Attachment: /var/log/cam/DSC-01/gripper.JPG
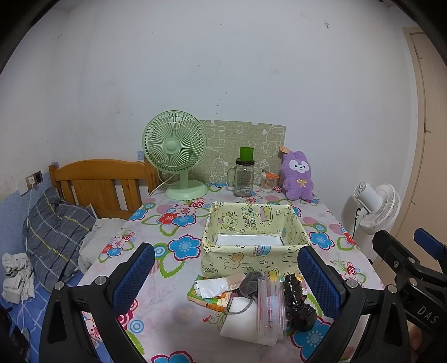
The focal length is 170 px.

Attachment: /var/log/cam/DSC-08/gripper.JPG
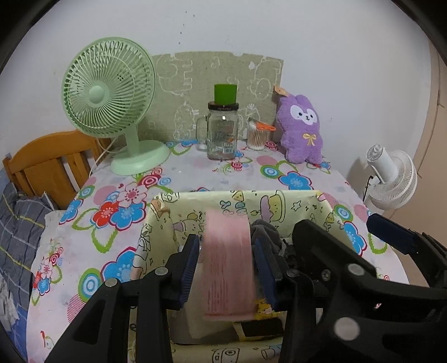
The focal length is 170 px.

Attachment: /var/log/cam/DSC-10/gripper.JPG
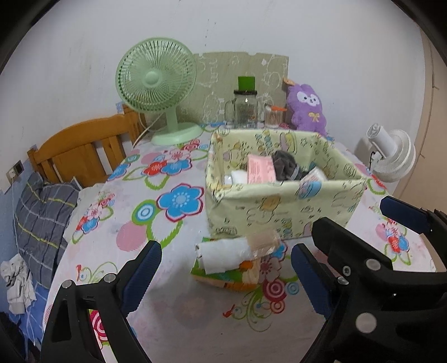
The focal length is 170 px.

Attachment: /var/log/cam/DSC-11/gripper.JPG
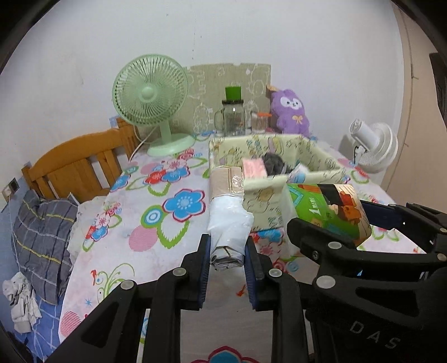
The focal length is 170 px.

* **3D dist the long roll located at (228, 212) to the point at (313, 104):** 793 mm
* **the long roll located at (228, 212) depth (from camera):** 128 mm
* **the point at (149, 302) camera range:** 63 mm
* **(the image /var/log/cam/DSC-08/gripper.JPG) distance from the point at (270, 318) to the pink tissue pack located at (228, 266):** 61 mm
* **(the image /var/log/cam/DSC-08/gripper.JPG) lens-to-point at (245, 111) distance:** 488 mm
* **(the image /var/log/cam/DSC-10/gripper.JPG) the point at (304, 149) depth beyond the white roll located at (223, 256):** 124 mm
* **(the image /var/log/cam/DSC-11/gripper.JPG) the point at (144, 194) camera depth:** 363 mm
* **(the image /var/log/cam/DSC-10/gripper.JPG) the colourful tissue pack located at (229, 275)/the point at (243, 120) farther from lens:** the point at (243, 120)
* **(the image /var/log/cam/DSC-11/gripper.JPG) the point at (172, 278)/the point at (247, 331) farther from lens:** the point at (247, 331)
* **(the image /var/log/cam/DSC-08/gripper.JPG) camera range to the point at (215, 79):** 416 mm
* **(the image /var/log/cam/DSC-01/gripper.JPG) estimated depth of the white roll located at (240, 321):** 212 mm
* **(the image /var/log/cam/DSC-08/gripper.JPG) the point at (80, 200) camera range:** 296 mm
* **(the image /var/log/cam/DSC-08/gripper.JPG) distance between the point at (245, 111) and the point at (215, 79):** 139 mm
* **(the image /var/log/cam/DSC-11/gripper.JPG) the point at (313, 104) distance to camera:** 643 mm
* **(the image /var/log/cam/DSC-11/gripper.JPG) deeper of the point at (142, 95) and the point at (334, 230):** the point at (142, 95)
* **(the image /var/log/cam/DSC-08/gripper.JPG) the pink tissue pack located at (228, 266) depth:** 105 mm
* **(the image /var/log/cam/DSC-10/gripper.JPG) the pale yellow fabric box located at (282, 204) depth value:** 171 mm
